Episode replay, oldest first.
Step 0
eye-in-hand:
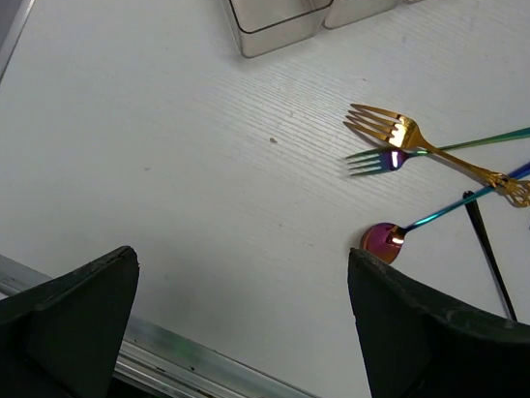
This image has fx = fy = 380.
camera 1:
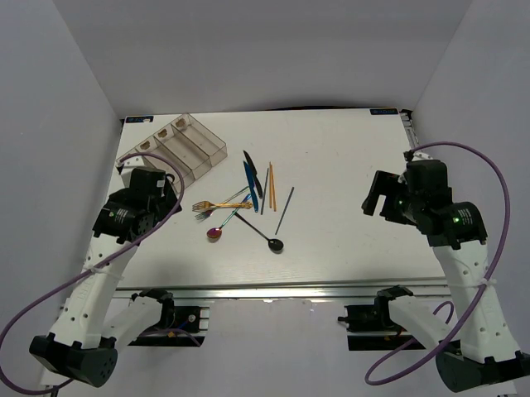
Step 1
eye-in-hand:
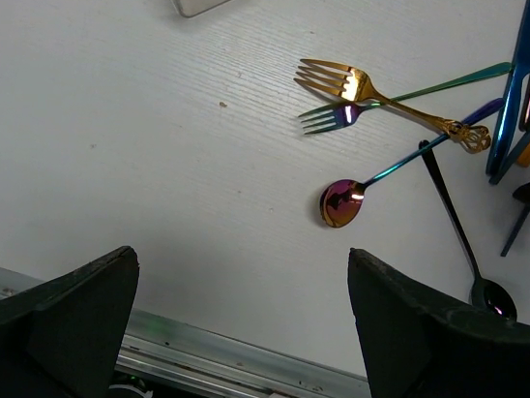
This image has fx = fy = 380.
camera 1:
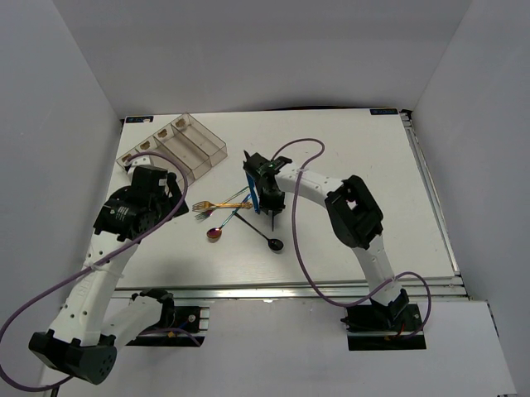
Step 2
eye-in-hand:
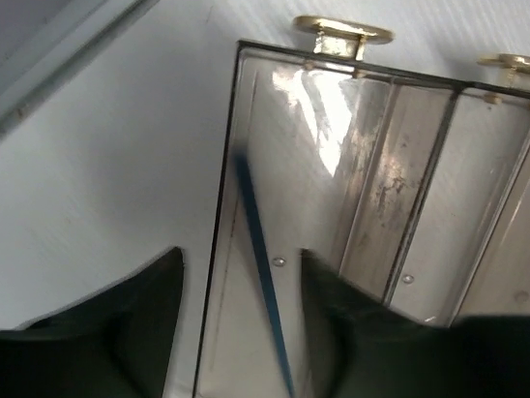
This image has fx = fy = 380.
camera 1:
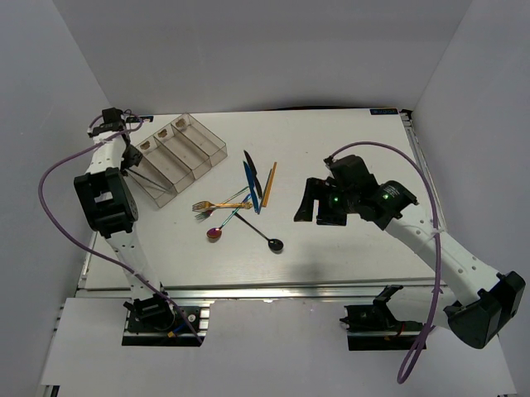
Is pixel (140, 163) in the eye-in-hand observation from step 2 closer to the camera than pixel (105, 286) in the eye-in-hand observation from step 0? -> no
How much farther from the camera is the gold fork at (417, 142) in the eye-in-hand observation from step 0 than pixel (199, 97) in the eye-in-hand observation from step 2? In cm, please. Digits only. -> 15.7
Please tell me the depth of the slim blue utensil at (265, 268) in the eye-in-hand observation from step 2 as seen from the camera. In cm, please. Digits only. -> 22.3
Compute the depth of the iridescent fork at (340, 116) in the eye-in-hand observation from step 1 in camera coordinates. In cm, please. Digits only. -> 35.1
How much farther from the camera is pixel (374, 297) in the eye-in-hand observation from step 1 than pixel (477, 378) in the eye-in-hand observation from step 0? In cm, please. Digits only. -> 5.3
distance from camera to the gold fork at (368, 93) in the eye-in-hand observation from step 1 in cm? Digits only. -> 34.0
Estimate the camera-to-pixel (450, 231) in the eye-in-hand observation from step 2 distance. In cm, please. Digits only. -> 22.0
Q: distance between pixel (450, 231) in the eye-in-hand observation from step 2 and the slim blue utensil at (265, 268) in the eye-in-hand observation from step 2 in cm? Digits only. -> 10.9
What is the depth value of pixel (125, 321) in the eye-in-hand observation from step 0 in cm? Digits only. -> 13.4
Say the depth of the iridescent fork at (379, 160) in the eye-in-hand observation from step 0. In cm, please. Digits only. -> 35.8
